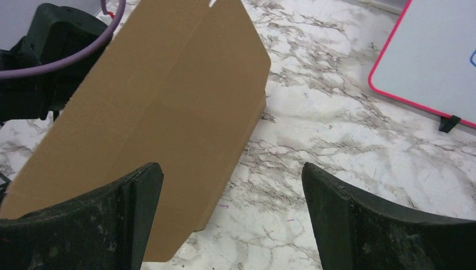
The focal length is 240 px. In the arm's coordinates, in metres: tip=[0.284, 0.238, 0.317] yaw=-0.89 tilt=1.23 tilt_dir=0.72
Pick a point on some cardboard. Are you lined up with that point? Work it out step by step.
Cardboard: pixel (165, 106)
Where the gripper would land if it went straight down: (259, 206)
Gap right in the image ≈ -0.076 m
Gap up in the image ≈ 0.078 m
Image right, in the arm's axes = (cos(yaw), sin(yaw)) = (cos(-0.89), sin(-0.89)) = (0.629, -0.777)
Image up, in the arm's axes = (-sin(yaw), cos(yaw)) = (0.777, 0.629)
Move = gap right · image right + gap up · image up = -0.076 · (0.629, -0.777) + 0.078 · (0.777, 0.629) = (0.013, 0.108) m
Target = tip + move = (0.284, 0.238) + (0.013, 0.108) = (0.297, 0.346) m
Distance to move = √(0.013² + 0.108²) = 0.109 m
Lined up (within 0.02 m)? 0.109 ≥ 0.02, so no
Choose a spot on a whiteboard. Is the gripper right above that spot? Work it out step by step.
Whiteboard: pixel (424, 70)
Where the gripper would land if it went straight down: (259, 206)
Gap right in the image ≈ 0.283 m
Gap up in the image ≈ 0.205 m
Image right, in the arm's axes = (cos(yaw), sin(yaw)) = (cos(-0.89), sin(-0.89)) = (0.629, -0.777)
Image up, in the arm's axes = (-sin(yaw), cos(yaw)) = (0.777, 0.629)
Move = gap right · image right + gap up · image up = 0.283 · (0.629, -0.777) + 0.205 · (0.777, 0.629) = (0.337, -0.091) m
Target = tip + move = (0.284, 0.238) + (0.337, -0.091) = (0.621, 0.147) m
Distance to move = √(0.337² + (-0.091)²) = 0.349 m
Lined up (within 0.02 m)? 0.349 ≥ 0.02, so no
